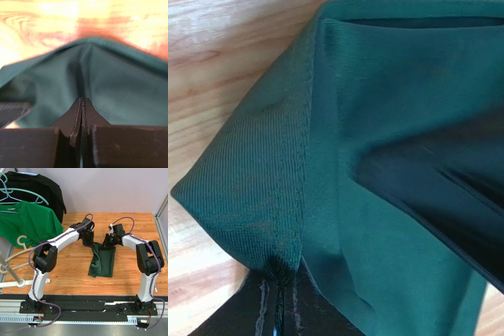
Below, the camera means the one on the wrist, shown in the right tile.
Q: Depth estimate for the cloth at <376, 127>, please. Roughly is fine. Say it as you would aloud.
A: Two hundred twelve millimetres
Q: Pixel <460, 206> — depth? Roughly is fine. Say it as you would aloud.
A: One hundred sixty-two millimetres
Q: Depth of pixel <474, 71> minus depth of pixel <247, 301>? Roughly is fine. Say it as you would aloud.
A: One hundred thirty-one millimetres
Q: Find the depth of pixel <240, 198>. Roughly is fine. Say it as you would aloud.
A: One hundred forty-two millimetres
Q: What is the distance between pixel <497, 121> and the cloth at <376, 127>, measured point to point? Roughly is fine. Say it as you would aloud.
A: Sixty-nine millimetres
Q: How far away does pixel <488, 203> sit from the point where this was shot? Roughly is fine. Say it as you would aloud.
A: One hundred fifty-five millimetres
